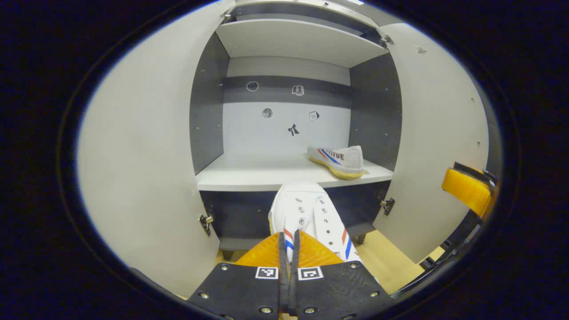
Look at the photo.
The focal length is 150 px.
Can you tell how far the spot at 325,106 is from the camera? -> 57.1 cm
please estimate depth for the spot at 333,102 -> 57.0 cm
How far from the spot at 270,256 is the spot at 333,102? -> 66.0 cm
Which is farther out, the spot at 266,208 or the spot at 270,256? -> The spot at 266,208
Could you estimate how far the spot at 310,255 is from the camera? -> 8.7 cm
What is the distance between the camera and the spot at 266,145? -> 58.5 cm
